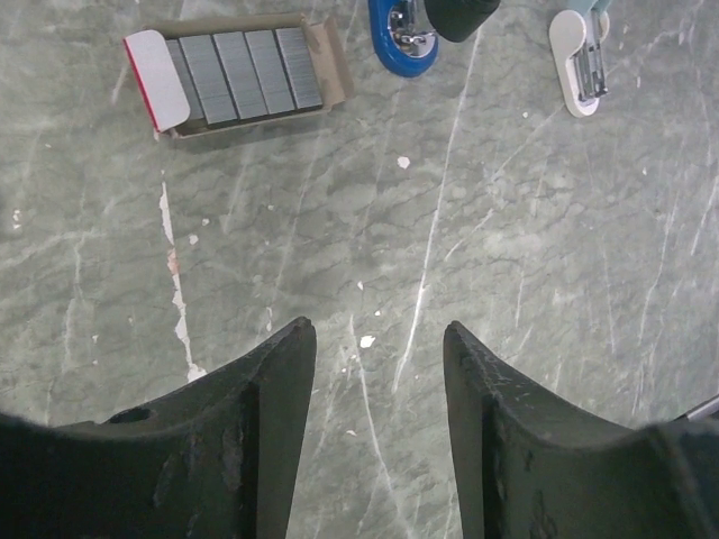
Which one is more distant from the lens: the table at pixel 597,281 or the point at 143,62? Tell me briefly. Don't guess: give can't see it if it isn't shown.
The table at pixel 597,281, it's more distant.
Can you see the staples? (Y/N)
Y
